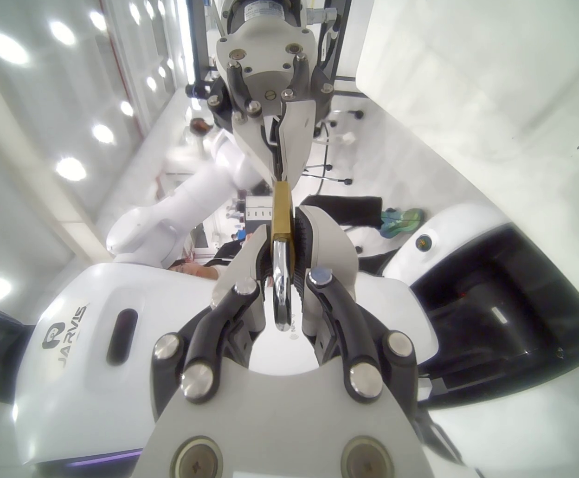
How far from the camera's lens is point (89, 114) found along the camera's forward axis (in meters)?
3.130

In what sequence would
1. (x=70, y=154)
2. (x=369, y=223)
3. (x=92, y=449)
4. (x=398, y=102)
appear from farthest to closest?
1. (x=70, y=154)
2. (x=369, y=223)
3. (x=398, y=102)
4. (x=92, y=449)

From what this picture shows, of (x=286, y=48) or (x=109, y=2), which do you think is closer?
(x=286, y=48)

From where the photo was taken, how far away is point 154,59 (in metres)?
4.044

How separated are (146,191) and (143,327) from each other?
4.399 metres

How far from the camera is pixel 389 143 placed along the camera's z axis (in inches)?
51.49

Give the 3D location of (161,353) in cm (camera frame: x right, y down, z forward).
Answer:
(-4.0, 3.6, 6.9)

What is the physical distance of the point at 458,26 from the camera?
222mm

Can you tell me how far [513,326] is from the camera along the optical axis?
491 mm

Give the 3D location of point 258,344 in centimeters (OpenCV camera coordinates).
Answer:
(-4.3, 14.7, 31.8)

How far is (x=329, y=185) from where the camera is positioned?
6.777ft

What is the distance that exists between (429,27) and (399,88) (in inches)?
3.27

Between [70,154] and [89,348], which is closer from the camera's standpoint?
[89,348]

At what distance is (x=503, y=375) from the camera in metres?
0.487

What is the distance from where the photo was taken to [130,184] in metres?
3.883

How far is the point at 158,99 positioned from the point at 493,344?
6019 millimetres

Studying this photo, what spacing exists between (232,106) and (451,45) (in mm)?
287

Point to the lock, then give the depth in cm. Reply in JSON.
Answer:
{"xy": [283, 212], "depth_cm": 10.5}
